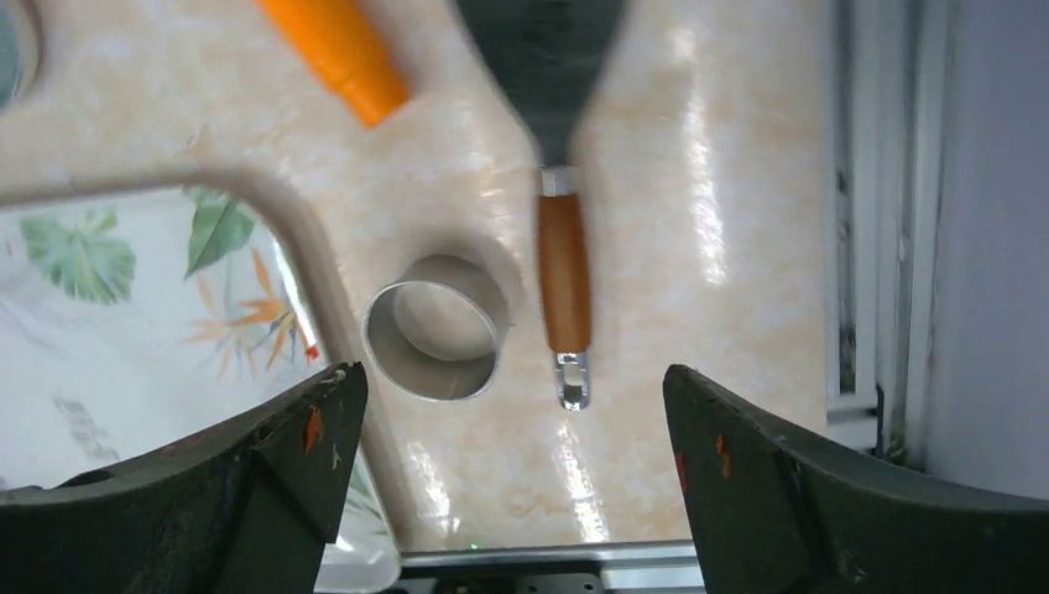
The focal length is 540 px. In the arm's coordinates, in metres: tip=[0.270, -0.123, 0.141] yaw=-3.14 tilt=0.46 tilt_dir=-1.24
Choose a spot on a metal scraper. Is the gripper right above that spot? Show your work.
Metal scraper: at (541, 37)
Where the gripper would land: (550, 248)
Error right in the image ≈ -0.008 m
Error up in the image ≈ 0.087 m
Image right, in the arm's axes = (cos(yaw), sin(yaw)) = (cos(-3.14), sin(-3.14)) = (-1.000, -0.002)
Image up, in the arm's axes = (-sin(yaw), cos(yaw)) = (0.002, -1.000)
Move = error right × image right + error up × image up = -0.008 × (-1.000, -0.002) + 0.087 × (0.002, -1.000) = (0.008, -0.087) m
New position = tip + move = (0.270, -0.123) + (0.008, -0.087) = (0.278, -0.210) m
Length of the move = √(0.008² + (-0.087)²) = 0.087 m
Lined up (within 0.02 m)? 0.087 ≥ 0.02, so no
